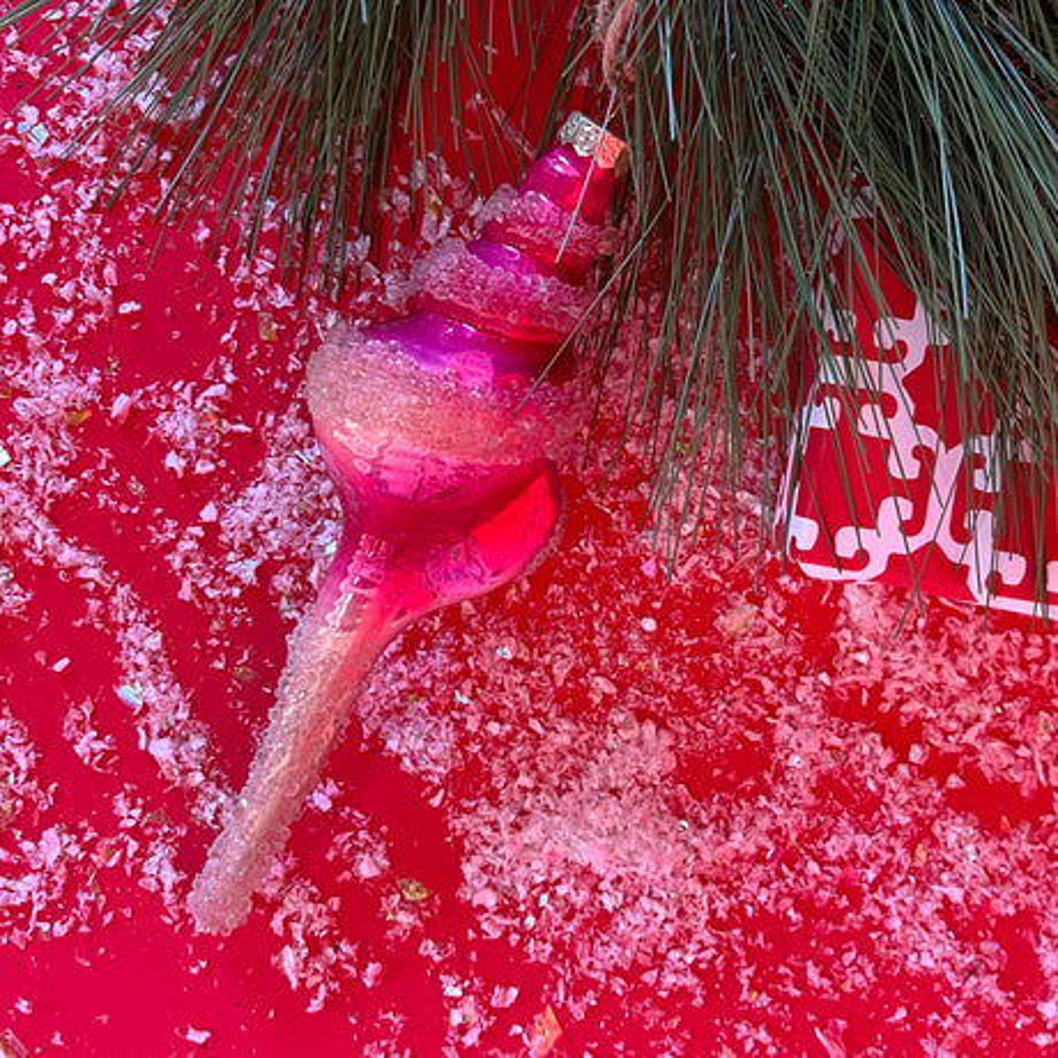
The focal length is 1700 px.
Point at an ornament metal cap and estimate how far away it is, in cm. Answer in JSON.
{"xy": [594, 143], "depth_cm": 27.0}
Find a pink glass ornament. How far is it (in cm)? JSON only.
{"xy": [431, 474], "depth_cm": 28.6}
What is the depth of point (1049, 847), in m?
0.329
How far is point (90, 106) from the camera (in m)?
0.325
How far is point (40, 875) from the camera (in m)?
0.324
